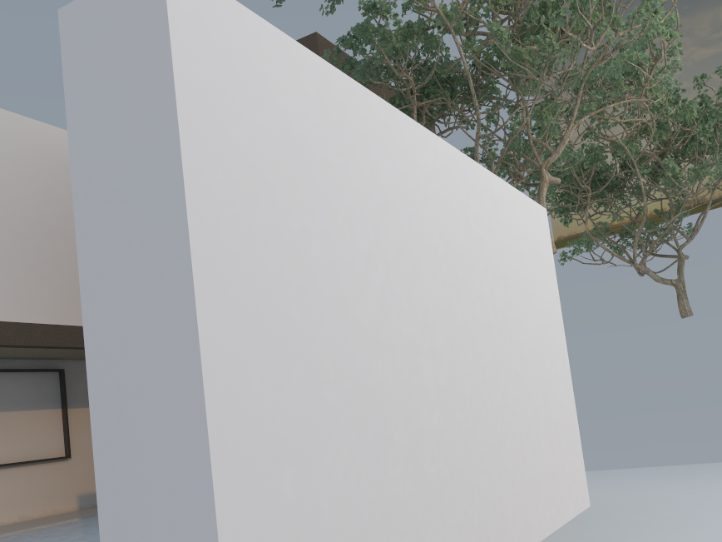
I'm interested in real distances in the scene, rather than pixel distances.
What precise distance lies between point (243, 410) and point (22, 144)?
10117mm

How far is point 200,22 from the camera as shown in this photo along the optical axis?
2.45 metres

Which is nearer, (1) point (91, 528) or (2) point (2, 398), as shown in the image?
(1) point (91, 528)

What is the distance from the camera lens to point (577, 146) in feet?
66.6

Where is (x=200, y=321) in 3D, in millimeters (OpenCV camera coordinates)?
(-468, 149, 2142)

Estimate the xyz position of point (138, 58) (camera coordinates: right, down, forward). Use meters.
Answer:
(-0.69, -0.66, 2.36)

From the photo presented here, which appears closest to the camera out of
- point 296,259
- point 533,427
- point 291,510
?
point 291,510

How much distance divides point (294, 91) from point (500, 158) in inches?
208

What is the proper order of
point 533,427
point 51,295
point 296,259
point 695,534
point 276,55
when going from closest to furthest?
point 296,259 → point 276,55 → point 533,427 → point 695,534 → point 51,295

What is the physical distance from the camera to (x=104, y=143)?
2405 mm

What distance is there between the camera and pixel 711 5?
1827 centimetres

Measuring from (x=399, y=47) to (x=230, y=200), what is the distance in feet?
18.0

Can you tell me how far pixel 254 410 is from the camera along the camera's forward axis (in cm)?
226

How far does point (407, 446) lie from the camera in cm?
310

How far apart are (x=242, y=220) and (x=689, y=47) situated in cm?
1896

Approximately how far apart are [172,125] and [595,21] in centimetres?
612

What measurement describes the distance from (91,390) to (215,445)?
515mm

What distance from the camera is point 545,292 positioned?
5.48 m

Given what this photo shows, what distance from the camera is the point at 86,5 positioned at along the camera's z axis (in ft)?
8.25

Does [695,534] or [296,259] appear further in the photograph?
[695,534]

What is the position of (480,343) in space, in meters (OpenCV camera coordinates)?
(0.67, 0.41, 4.10)

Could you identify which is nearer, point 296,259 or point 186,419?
point 186,419

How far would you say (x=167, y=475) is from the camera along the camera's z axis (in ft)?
6.97
